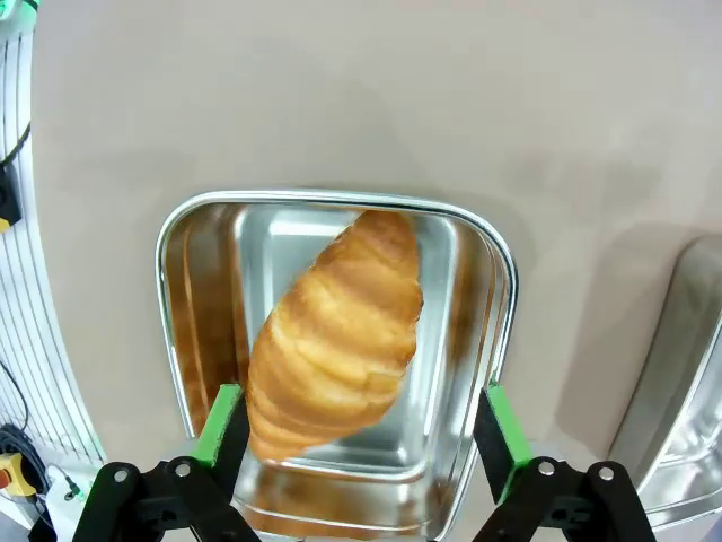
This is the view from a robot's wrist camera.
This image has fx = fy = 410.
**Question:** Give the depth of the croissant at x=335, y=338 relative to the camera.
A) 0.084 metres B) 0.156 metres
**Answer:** B) 0.156 metres

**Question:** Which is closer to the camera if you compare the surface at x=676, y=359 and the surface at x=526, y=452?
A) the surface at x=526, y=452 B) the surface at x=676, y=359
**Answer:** A) the surface at x=526, y=452

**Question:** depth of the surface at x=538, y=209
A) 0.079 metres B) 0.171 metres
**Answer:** B) 0.171 metres

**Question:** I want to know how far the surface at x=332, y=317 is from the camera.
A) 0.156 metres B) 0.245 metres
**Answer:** A) 0.156 metres

